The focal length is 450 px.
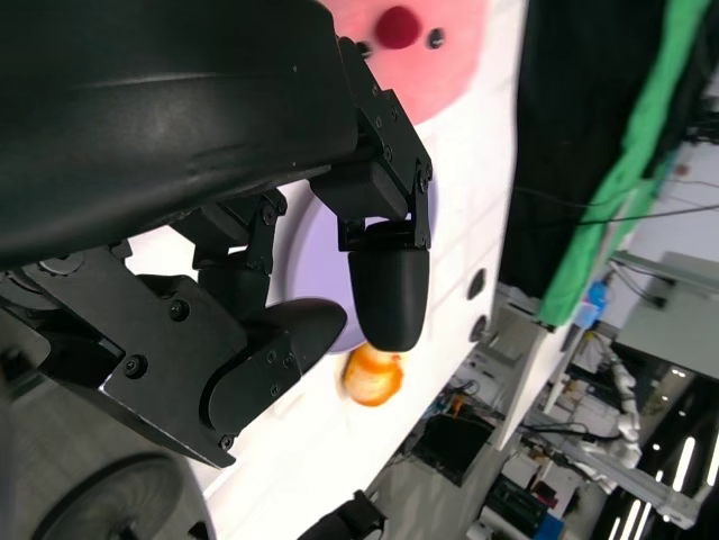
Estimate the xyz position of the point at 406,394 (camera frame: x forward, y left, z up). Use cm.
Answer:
(70.5, -6.4, -19.6)

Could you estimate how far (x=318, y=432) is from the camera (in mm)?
521

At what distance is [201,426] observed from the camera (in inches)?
3.56

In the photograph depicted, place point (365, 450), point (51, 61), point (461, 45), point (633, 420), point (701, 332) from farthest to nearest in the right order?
point (633, 420), point (701, 332), point (365, 450), point (461, 45), point (51, 61)

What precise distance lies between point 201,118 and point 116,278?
0.101 feet

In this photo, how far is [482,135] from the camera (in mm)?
532

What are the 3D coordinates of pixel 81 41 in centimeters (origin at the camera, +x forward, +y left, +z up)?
(5.2, 3.4, 2.7)

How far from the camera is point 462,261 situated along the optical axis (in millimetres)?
654

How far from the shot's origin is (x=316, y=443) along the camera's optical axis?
529mm

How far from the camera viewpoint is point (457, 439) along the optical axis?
2.66 meters

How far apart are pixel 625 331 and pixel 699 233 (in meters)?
0.55

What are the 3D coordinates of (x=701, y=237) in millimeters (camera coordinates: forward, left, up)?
(1596, -1216, 116)

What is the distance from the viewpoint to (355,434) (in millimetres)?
614

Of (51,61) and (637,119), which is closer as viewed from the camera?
(51,61)

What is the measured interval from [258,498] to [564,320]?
86.0cm

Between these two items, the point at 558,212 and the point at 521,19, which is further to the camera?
the point at 558,212

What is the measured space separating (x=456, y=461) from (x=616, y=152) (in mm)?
2219

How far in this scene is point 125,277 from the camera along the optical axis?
7.5 centimetres

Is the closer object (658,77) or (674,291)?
(658,77)

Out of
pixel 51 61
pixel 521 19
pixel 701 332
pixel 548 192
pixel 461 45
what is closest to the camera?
pixel 51 61

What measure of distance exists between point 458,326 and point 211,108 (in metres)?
0.74

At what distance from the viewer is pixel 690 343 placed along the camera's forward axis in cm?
128.7

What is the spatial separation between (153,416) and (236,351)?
22mm
